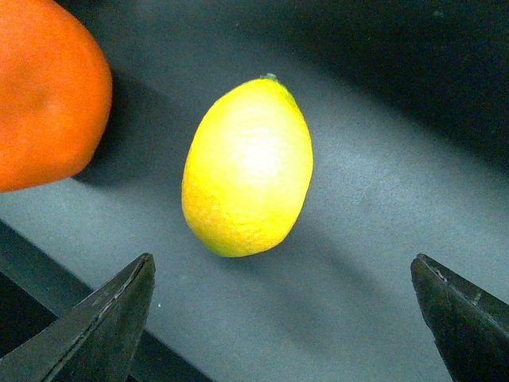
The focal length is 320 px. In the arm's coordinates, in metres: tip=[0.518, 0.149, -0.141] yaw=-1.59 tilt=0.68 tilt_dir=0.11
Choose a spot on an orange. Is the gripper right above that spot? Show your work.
Orange: at (40, 95)
Spot straight below the gripper: (281, 256)
Error right in the picture ≈ -0.096 m
Error up in the picture ≈ 0.063 m
Picture right, in the arm's axes = (cos(yaw), sin(yaw)) = (cos(-1.59), sin(-1.59)) = (-0.019, -1.000)
Picture up, in the arm's axes = (-sin(yaw), cos(yaw)) = (1.000, -0.019)
Move = error right * picture right + error up * picture up = -0.096 * (-0.019, -1.000) + 0.063 * (1.000, -0.019) = (0.065, 0.095) m
New position = tip + move = (0.518, 0.149) + (0.065, 0.095) = (0.583, 0.244) m
Distance to move = sqrt(0.065^2 + 0.095^2) = 0.115 m
Lined up (within 0.02 m)? 0.115 >= 0.02, so no
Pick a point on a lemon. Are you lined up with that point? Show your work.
Lemon: at (247, 167)
Spot straight below the gripper: (281, 256)
Error right in the picture ≈ -0.014 m
Error up in the picture ≈ 0.036 m
Picture right, in the arm's axes = (cos(yaw), sin(yaw)) = (cos(-1.59), sin(-1.59)) = (-0.019, -1.000)
Picture up, in the arm's axes = (-sin(yaw), cos(yaw)) = (1.000, -0.019)
Move = error right * picture right + error up * picture up = -0.014 * (-0.019, -1.000) + 0.036 * (1.000, -0.019) = (0.036, 0.013) m
New position = tip + move = (0.518, 0.149) + (0.036, 0.013) = (0.554, 0.162) m
Distance to move = sqrt(0.036^2 + 0.013^2) = 0.038 m
Lined up (within 0.02 m)? 0.038 >= 0.02, so no
